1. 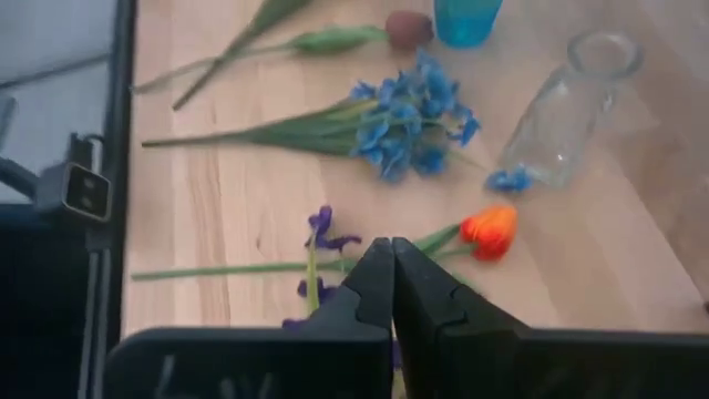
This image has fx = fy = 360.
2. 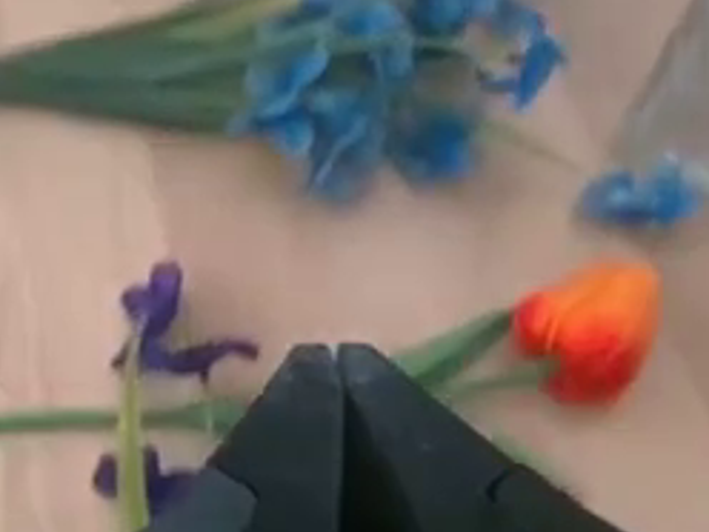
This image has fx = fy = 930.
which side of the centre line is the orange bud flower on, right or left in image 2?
Right
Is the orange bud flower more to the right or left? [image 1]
Right
